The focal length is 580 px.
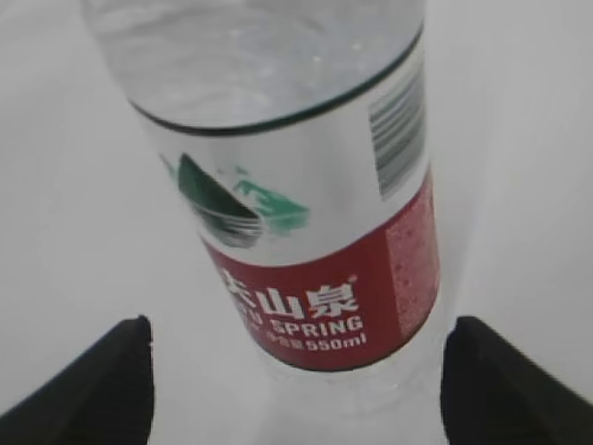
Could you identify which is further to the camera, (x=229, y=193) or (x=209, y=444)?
(x=209, y=444)

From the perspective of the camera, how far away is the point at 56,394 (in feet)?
0.284

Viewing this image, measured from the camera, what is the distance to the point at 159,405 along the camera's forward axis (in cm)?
20.4

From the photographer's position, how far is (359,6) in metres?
0.093

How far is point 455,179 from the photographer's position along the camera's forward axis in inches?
9.65

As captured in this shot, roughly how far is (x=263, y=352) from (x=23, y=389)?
0.106 m

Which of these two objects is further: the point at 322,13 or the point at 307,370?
the point at 307,370

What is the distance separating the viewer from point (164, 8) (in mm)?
89

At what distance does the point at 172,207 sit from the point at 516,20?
8.12 inches

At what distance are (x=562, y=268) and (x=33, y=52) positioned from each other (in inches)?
14.63

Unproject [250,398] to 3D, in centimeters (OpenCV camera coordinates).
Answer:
(-1.6, 5.9, 19.8)

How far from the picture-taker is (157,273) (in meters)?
0.246

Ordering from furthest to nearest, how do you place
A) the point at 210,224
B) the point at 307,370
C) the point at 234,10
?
1. the point at 307,370
2. the point at 210,224
3. the point at 234,10

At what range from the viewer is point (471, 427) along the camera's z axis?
10.3 cm

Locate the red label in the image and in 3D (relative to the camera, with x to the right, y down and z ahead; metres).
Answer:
[320, 299], at (0.006, 0.018, 0.136)

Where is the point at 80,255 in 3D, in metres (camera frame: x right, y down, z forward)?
(-0.097, 0.015, 0.263)

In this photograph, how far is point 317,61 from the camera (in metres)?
0.094

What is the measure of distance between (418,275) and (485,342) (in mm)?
47
